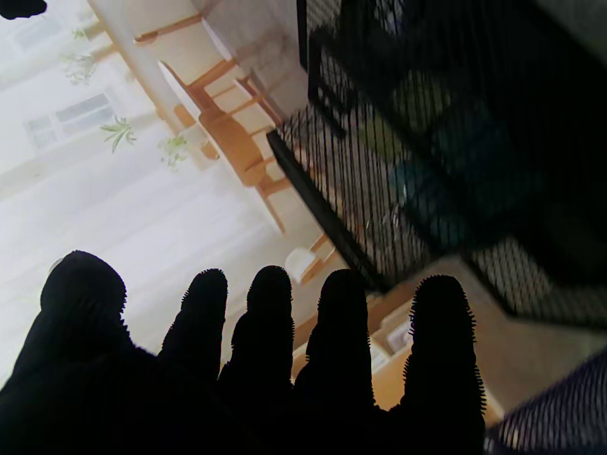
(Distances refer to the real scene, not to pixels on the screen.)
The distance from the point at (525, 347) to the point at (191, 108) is 579 millimetres.
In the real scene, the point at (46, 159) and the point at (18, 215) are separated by 106 millimetres, point to point.
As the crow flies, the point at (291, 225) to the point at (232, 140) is 180 millimetres.
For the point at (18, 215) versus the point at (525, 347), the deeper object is the point at (18, 215).
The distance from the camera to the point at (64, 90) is 602 millimetres.
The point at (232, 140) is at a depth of 583 millimetres.
